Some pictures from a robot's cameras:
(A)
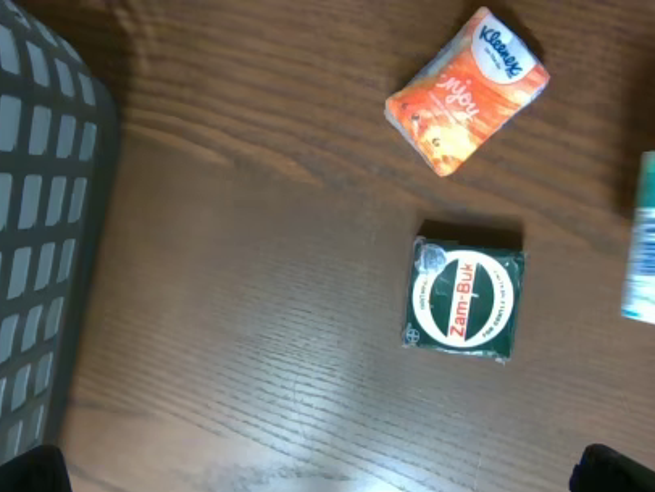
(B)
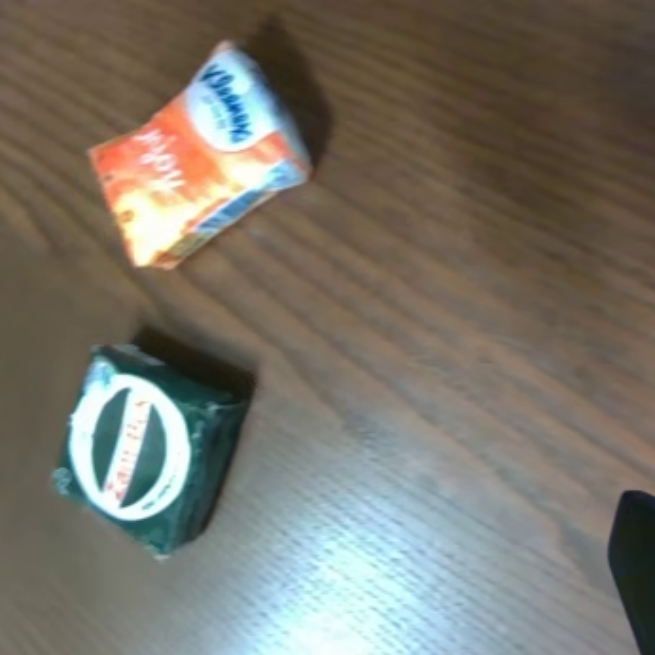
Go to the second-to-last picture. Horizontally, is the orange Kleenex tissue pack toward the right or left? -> Right
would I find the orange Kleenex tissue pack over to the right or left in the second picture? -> Left
